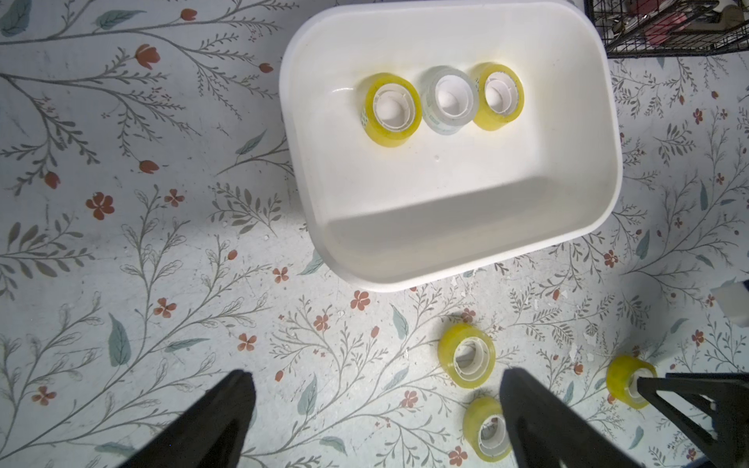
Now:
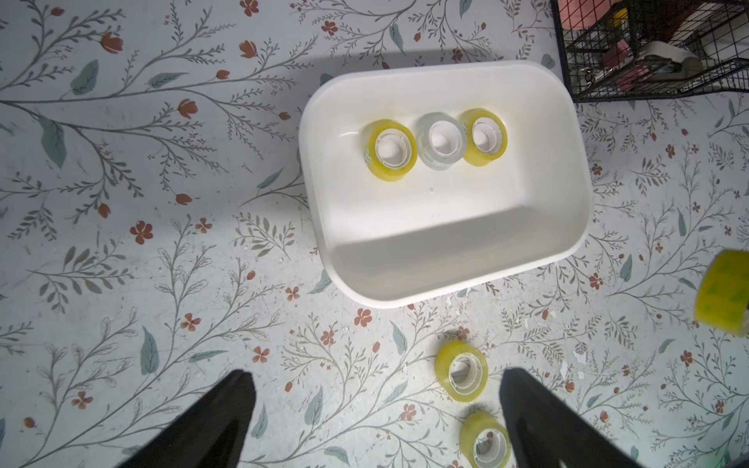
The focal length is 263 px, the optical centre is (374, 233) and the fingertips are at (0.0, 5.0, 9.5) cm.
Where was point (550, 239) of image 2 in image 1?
[569, 213]
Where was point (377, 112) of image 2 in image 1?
[374, 63]
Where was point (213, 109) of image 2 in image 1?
[179, 58]
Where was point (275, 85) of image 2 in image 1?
[253, 30]
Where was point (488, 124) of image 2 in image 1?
[502, 81]
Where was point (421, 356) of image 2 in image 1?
[424, 341]
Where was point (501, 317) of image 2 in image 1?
[510, 298]
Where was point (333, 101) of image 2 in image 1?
[322, 44]
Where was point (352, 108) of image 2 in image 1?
[345, 56]
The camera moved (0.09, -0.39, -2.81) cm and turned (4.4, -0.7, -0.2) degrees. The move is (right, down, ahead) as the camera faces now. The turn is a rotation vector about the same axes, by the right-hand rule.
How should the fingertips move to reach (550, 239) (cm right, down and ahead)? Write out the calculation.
Same point in image 1: (569, 213)
Lens distortion: small
Without the rotation = (569, 213) rotated by (-4.4, 0.7, 0.2) degrees = (574, 234)
Parallax in x = 574 − 550 = 24 px
Pixels from centre = 574 − 374 = 200 px
Depth = (focal length × move right − pixels from centre × move ahead) / parallax = (263 × 0.09 − 200 × (-2.81)) / 24 = (23.67 − (-562)) / 24 = 585.67 / 24 = 24.4 cm
Right of the camera = (x − centre x) × depth / focal length = (550 − 374) × 24.4 / 263 = 16.3 cm
Down from the camera = (y − centre y) × depth / focal length = (239 − 233) × 24.4 / 263 = 0.6 cm
Offset = (right, down, depth) − fingertips = (16.3, 0.6, 24.4) − (0.0, 5.0, 9.5) = (16.3, -4.4, 14.9) cm
If I closed now, would that point be between the fingertips? no
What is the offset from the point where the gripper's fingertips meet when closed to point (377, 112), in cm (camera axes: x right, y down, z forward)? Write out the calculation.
Same point in image 1: (374, 63)
Lens distortion: small, but non-square pixels can throw off triangulation
Depth by eye ≈ 24.1 cm
Right of the camera ≈ 0.3 cm
Down from the camera ≈ -10.5 cm
Offset = (right, down, depth) − fingertips = (0.3, -10.5, 24.1) − (0.0, 5.0, 9.5) = (0.3, -15.5, 14.6) cm
If I closed now, would that point be between the fingertips? no
